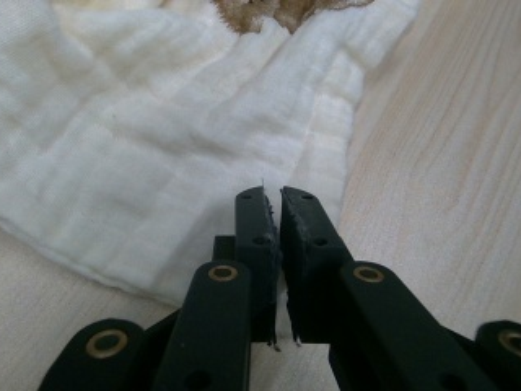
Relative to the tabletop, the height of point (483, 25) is 0 centimetres.
